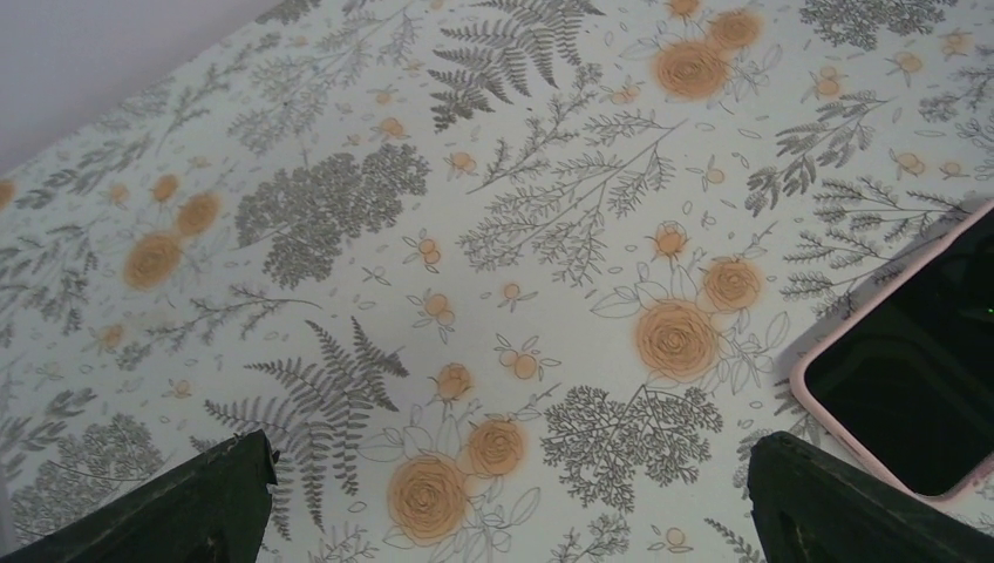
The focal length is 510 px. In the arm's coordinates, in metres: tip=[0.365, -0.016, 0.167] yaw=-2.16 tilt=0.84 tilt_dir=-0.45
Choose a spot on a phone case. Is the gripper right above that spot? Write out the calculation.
Phone case: pixel (971, 481)
Where the gripper would land: (561, 479)
Error right in the picture ≈ 0.167 m
Error up in the picture ≈ -0.003 m
Picture right, in the arm's axes = (cos(yaw), sin(yaw)) = (cos(-2.16), sin(-2.16)) = (-0.556, -0.831)
Picture up, in the arm's axes = (-sin(yaw), cos(yaw)) = (0.831, -0.556)
Move = error right · picture right + error up · picture up = 0.167 · (-0.556, -0.831) + (-0.003) · (0.831, -0.556) = (-0.095, -0.137) m
Goal = tip + move = (0.365, -0.016) + (-0.095, -0.137) = (0.270, -0.153) m
Length of the move = √((-0.095)² + (-0.137)²) = 0.167 m
Lined up (within 0.02 m)? 0.167 ≥ 0.02, so no
